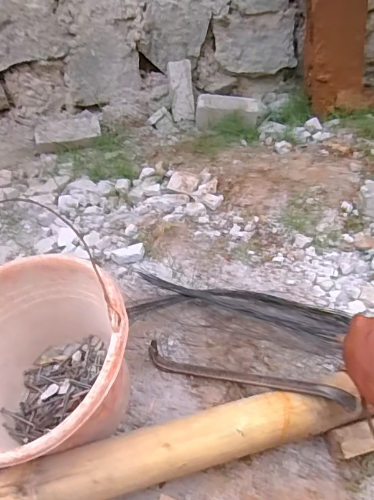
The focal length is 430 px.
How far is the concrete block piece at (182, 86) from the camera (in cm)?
147.3
